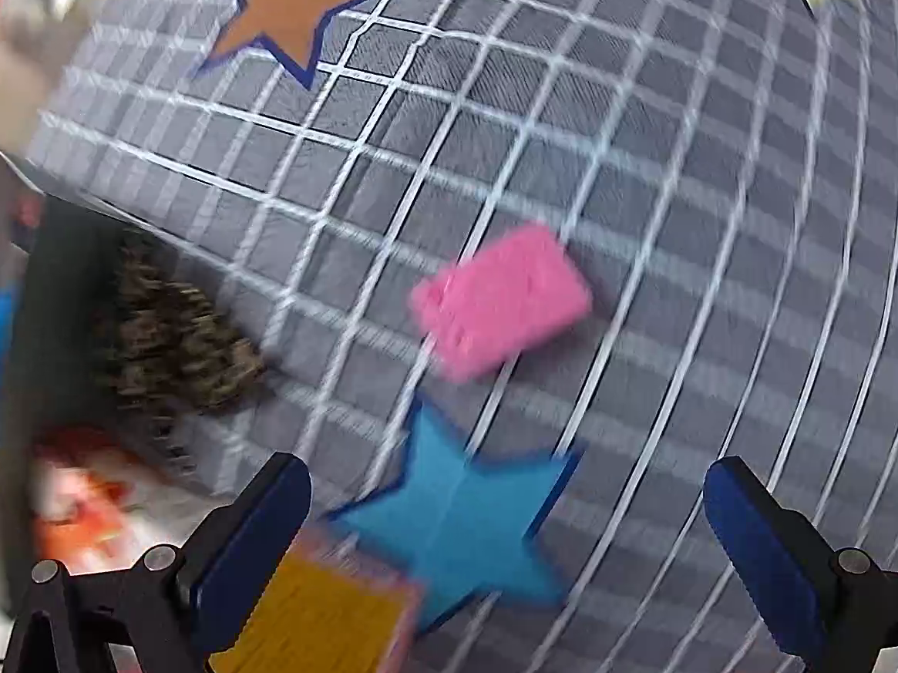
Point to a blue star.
[458, 526]

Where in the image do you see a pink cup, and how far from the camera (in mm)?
no pink cup visible

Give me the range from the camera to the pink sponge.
201 mm

